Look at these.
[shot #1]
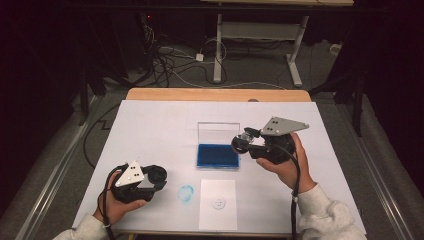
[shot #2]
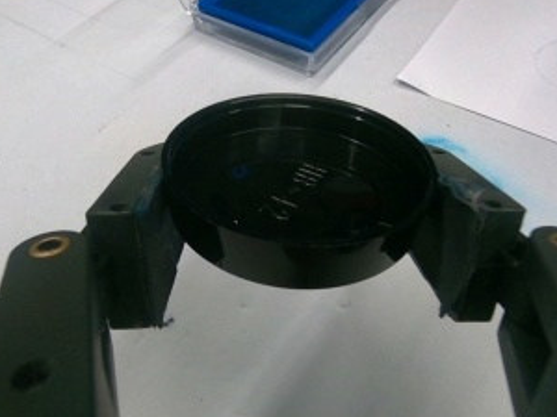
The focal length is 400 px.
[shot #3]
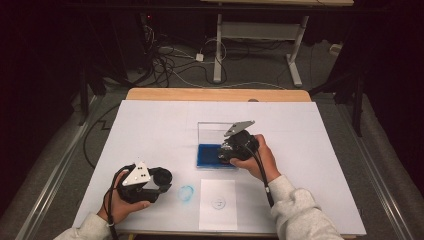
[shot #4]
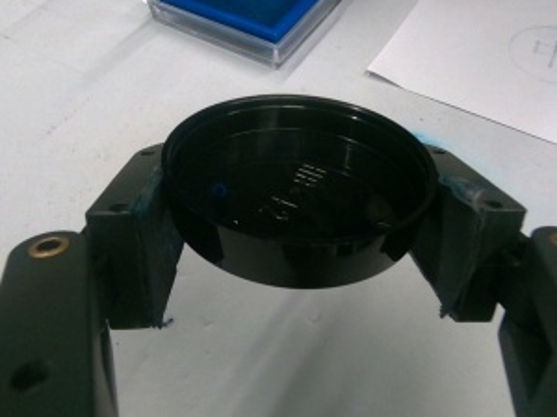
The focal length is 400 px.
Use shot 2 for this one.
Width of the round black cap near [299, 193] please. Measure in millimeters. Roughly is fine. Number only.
55
